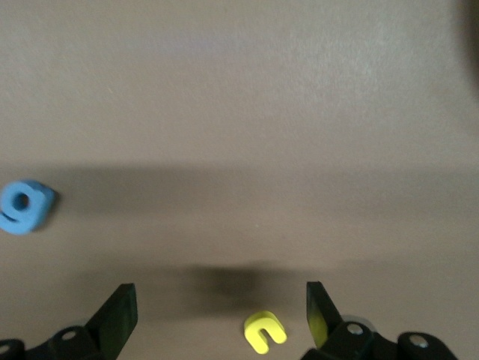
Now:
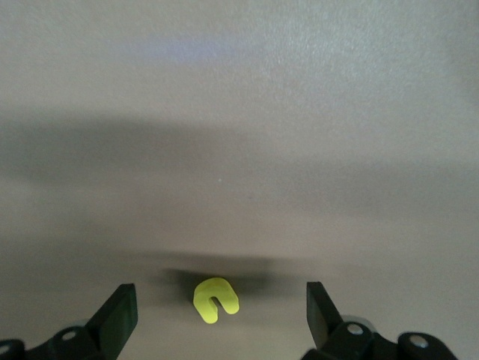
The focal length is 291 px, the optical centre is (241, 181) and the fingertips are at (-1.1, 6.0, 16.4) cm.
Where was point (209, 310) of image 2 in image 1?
[259, 342]
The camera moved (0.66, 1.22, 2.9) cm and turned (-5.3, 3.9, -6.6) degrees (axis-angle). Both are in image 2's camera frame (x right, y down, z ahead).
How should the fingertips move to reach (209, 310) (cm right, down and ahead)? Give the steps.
In image 1: (259, 342)
Lens distortion: small
Corrected for the turn = (259, 342) rotated by (5.3, -3.9, 6.6) degrees = (223, 308)
Disparity in x = 223 - 209 = 14 px
Pixels from centre = 223 - 241 = -18 px
Depth = (focal length * move right - pixels from centre * move ahead) / disparity = (291 * 0.66 - (-18) * 2.9) / 14 = (192.06 - (-52.2)) / 14 = 244.26 / 14 = 17.4 cm
Right of the camera = (x - centre x) * depth / focal length = (209 - 241) * 17.4 / 291 = -1.9 cm
Down from the camera = (y - centre y) * depth / focal length = (310 - 181) * 17.4 / 291 = 7.7 cm
Offset = (right, down, depth) - fingertips = (-1.9, 7.7, 17.4) - (-1.1, 6.0, 16.4) = (-0.8, 1.7, 1.0) cm
Between the fingers? no
